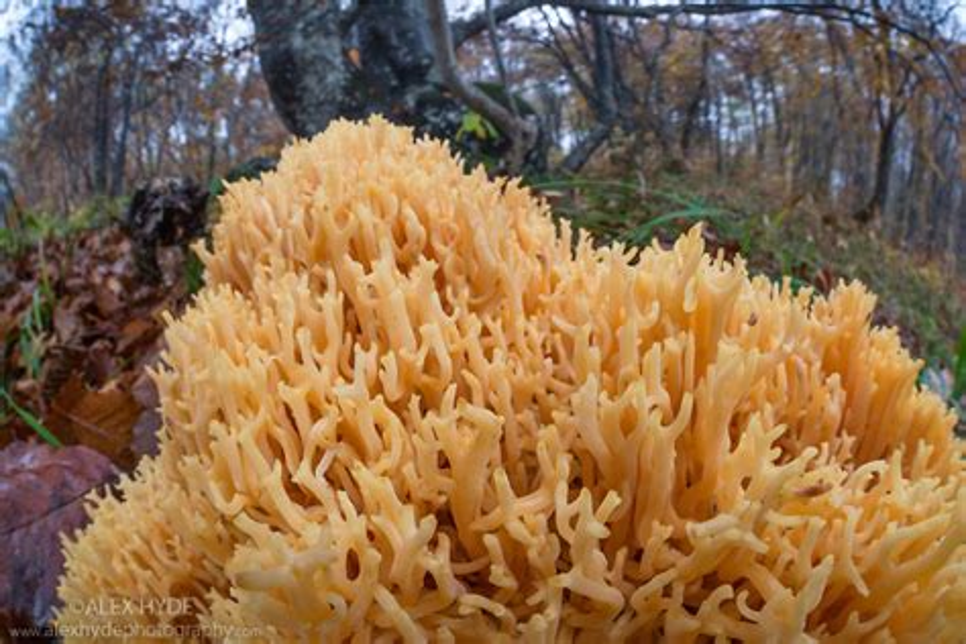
What's the brown dry leaf @ (96, 420)'s width (cm)?
Answer: 5.0
please estimate depth for the brown dry leaf @ (96, 420)
[cm]
Answer: 70.4
